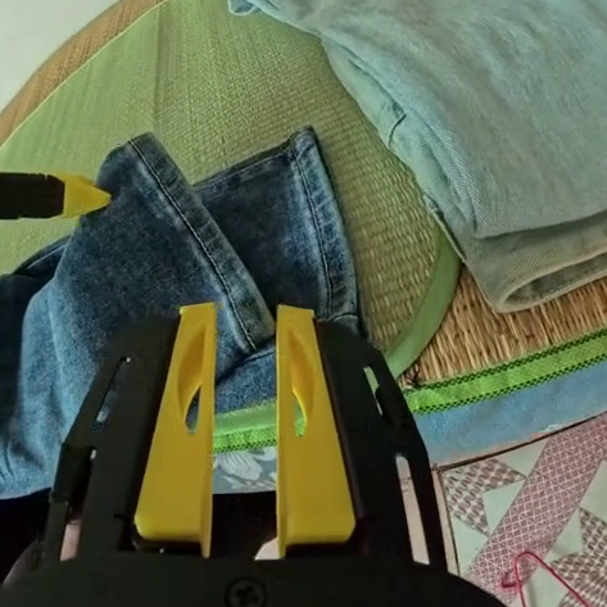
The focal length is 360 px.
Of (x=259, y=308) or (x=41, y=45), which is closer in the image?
(x=259, y=308)

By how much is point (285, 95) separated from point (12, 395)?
0.502m

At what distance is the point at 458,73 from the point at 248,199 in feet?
0.647

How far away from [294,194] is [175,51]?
0.463 metres

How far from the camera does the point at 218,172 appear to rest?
0.338m

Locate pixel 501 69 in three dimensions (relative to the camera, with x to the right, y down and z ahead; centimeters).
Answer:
(14.3, -16.2, 20.5)

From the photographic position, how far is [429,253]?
25.1 cm

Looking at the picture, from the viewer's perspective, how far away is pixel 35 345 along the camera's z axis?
360 mm

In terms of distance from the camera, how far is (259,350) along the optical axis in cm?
25.8

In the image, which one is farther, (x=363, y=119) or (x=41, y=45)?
(x=41, y=45)

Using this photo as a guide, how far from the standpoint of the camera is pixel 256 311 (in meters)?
0.256

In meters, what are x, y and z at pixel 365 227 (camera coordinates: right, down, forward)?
(0.049, -0.059, 0.278)

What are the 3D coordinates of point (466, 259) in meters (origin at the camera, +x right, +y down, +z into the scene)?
(0.106, -0.029, 0.222)

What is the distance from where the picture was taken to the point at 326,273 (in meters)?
0.256

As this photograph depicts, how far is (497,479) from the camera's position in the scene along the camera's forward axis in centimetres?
77.3

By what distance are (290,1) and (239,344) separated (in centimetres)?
38.5

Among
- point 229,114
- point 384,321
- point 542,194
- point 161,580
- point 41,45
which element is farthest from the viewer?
point 41,45

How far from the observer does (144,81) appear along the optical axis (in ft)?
1.695

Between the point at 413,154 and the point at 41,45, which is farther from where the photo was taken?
the point at 41,45

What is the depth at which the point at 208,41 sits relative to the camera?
0.479 metres

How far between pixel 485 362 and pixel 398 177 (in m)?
0.159

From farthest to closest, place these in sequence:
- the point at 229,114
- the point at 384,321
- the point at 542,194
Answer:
the point at 229,114 > the point at 384,321 > the point at 542,194

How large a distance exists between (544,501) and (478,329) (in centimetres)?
83.4
